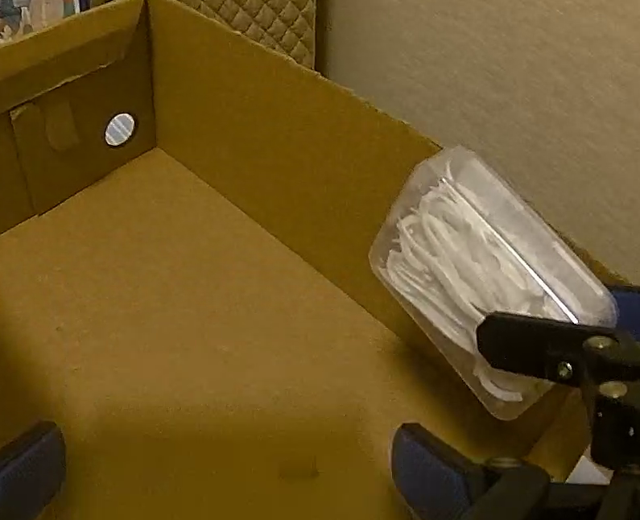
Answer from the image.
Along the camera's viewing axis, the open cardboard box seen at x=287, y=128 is thirty-three centimetres out.
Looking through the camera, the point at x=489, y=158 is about eighty-six centimetres away.
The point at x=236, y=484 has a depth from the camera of twenty-eight centimetres.
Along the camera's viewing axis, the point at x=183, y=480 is twenty-eight centimetres out.
